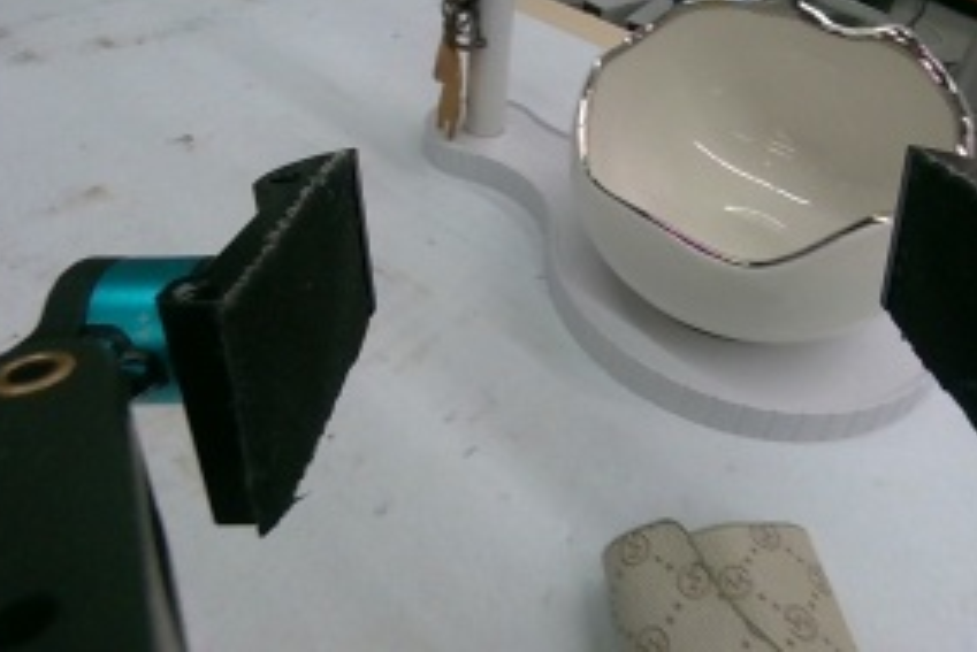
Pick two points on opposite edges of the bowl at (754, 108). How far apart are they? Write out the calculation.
Physical size: about 12.5 cm
Edges: (665, 312), (844, 1)
Size in the image = sqrt((844 - 665)^2 + (312 - 1)^2) = 359 px
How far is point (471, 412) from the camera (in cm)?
24.8
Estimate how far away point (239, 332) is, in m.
0.074
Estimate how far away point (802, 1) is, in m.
0.264
